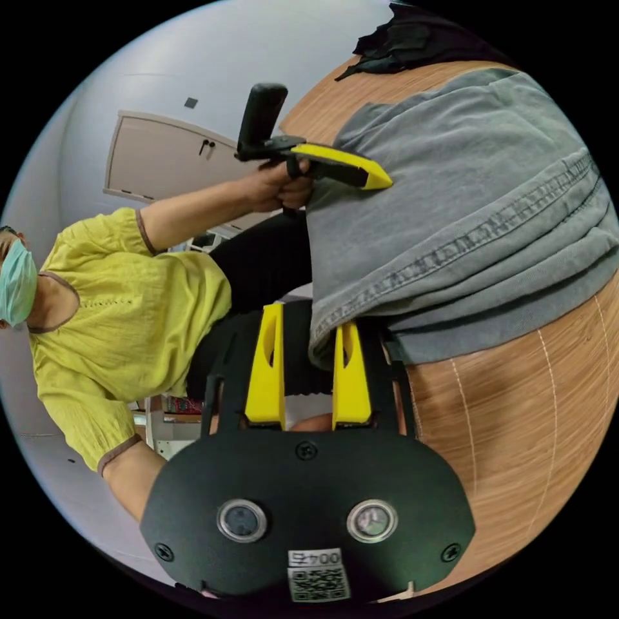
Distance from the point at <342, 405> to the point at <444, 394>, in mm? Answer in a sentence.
The point at <444, 394> and the point at <342, 405> sit about 105mm from each other.
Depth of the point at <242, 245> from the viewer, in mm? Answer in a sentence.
The distance from the camera to the point at <242, 245> is 420mm.
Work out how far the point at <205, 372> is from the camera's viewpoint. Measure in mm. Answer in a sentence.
The depth of the point at <205, 372> is 333mm.
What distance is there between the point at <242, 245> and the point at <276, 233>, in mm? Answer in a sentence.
The point at <242, 245> and the point at <276, 233> sit about 93mm from each other.
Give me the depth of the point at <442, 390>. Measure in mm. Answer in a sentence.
Measured from the camera, the point at <442, 390> is 109mm away.
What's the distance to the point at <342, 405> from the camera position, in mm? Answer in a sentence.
The point at <342, 405> has a depth from the camera of 64mm.
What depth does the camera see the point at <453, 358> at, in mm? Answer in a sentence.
The camera is separated from the point at <453, 358> by 108mm.
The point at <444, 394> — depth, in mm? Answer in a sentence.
The point at <444, 394> is at a depth of 106mm.
